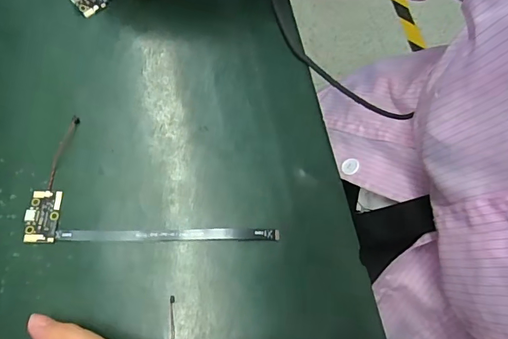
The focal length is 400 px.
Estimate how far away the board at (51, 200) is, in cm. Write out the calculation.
Opposite edges: (70, 123), (278, 240)
Physical span ≈ 17.5 cm
Apparent span = √((278 − 70)² + (240 − 123)²) = 239 px
Depth = focal length × physical span / apparent span = 400 × 17.5 / 239 = 29.3 cm
